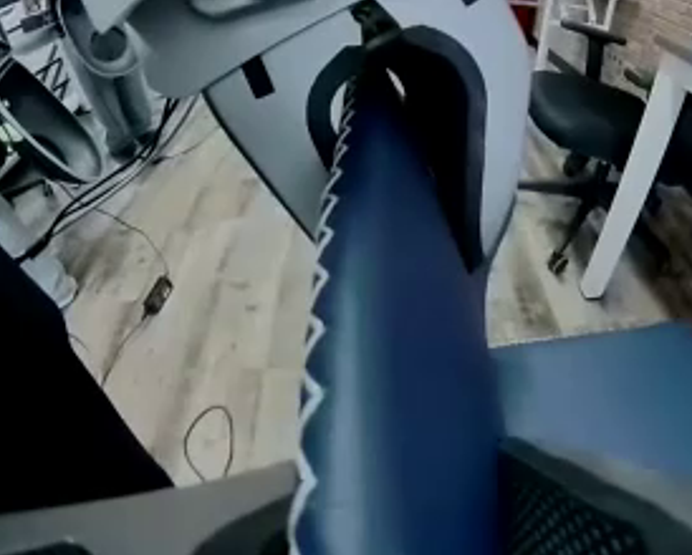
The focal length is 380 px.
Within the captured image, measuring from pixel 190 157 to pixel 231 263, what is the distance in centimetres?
84.8

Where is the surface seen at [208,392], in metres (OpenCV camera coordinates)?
(-0.351, 0.285, 0.964)

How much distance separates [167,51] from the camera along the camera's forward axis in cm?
9.6

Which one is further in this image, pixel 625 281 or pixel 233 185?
pixel 233 185

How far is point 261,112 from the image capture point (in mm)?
109

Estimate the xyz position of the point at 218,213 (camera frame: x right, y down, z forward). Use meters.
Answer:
(-0.490, -0.238, 1.467)

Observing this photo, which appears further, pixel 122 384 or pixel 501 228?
pixel 122 384

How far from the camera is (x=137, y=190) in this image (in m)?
1.674

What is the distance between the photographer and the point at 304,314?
1090mm

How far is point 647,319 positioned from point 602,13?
160.0 centimetres

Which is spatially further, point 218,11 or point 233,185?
point 233,185

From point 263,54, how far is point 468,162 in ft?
0.243

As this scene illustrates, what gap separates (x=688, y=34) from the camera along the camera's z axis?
985 mm

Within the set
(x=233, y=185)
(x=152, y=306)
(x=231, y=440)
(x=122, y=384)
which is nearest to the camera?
(x=231, y=440)

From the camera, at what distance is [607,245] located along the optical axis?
0.816 m

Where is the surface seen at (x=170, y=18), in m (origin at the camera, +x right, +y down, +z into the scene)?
(-0.052, -0.068, 0.092)

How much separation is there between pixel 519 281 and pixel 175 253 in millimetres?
1147

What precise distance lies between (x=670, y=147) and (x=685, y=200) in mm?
690

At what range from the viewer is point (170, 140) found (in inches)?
78.17

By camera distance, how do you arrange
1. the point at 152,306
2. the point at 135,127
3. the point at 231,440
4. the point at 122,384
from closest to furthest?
the point at 231,440, the point at 122,384, the point at 152,306, the point at 135,127

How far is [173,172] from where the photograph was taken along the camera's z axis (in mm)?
1734

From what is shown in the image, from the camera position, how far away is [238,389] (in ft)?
3.143
